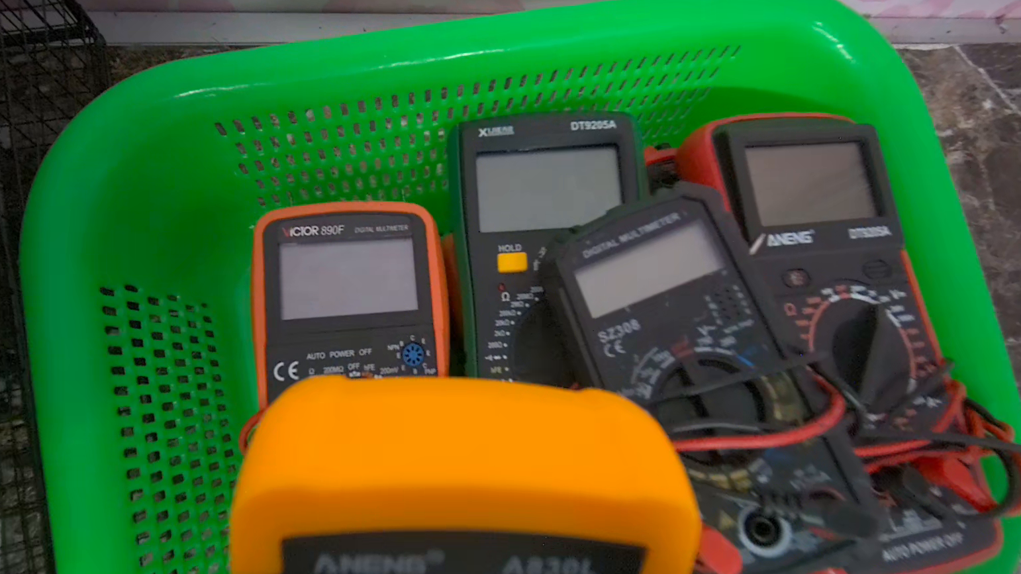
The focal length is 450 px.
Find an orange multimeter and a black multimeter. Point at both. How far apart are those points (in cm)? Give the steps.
Orange multimeter: pixel (350, 309), depth ~ 18.1 cm
Black multimeter: pixel (544, 171), depth ~ 19.2 cm
Gap in the image plane ~ 9.9 cm
Depth gap = 19.2 - 18.1 = 1.1 cm
Total distance = sqrt(gap in the image plane**2 + depth gap**2) = sqrt(9.9**2 + 1.1**2) = 10.0 cm
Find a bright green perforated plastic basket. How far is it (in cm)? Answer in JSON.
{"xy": [222, 138], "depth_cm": 17.9}
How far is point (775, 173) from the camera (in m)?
0.19
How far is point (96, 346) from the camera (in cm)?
16.2
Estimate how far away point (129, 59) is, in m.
0.27
